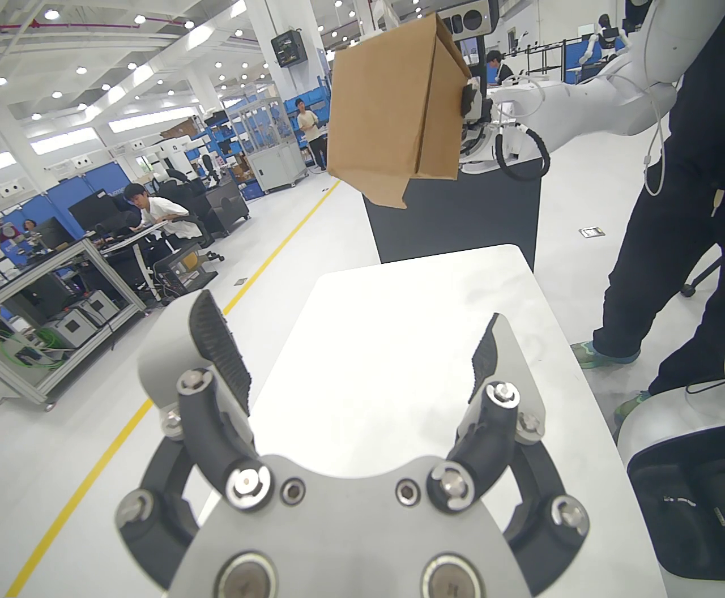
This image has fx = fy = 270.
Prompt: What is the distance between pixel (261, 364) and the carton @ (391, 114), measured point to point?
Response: 1.71m

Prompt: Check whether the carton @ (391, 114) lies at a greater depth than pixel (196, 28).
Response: nope

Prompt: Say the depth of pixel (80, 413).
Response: 1.85m

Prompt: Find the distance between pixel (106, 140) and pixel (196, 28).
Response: 3.11m

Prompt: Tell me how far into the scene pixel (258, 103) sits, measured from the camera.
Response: 5.27m

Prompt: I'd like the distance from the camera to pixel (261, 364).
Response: 1.69m

